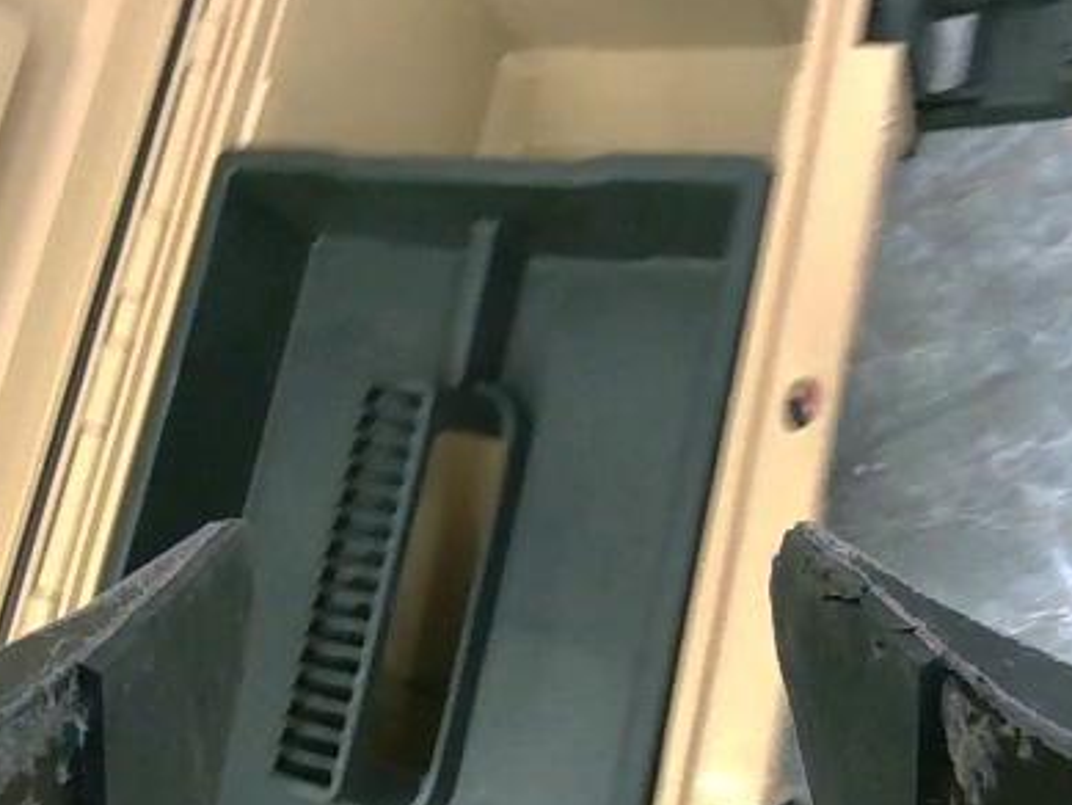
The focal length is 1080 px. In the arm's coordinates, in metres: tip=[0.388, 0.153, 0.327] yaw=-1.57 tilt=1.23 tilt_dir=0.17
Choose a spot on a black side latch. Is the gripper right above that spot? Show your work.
Black side latch: pixel (1040, 6)
Spot straight below the gripper: (745, 648)
Gap right in the picture ~ 0.093 m
Gap up in the picture ~ 0.181 m
Picture right, in the arm's axes = (cos(yaw), sin(yaw)) = (cos(-1.57), sin(-1.57)) = (0.001, -1.000)
Picture up, in the arm's axes = (-sin(yaw), cos(yaw)) = (1.000, 0.001)
Move = gap right * picture right + gap up * picture up = 0.093 * (0.001, -1.000) + 0.181 * (1.000, 0.001) = (0.181, -0.093) m
Target = tip + move = (0.388, 0.153) + (0.181, -0.093) = (0.569, 0.060) m
Length of the move = sqrt(0.181**2 + (-0.093)**2) = 0.203 m
Lined up (within 0.02 m)? 0.203 >= 0.02, so no
